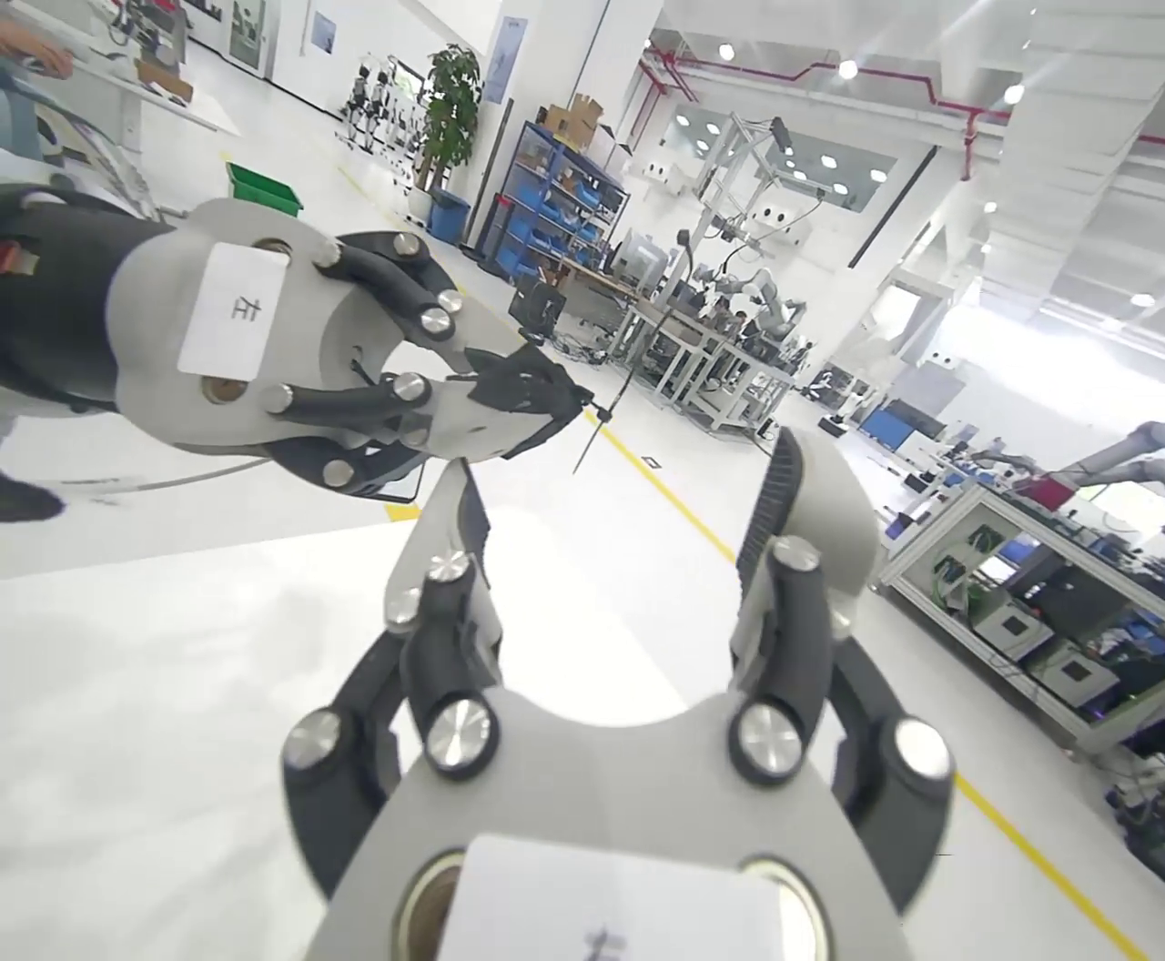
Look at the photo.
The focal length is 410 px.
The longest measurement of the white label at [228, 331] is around 39 mm.
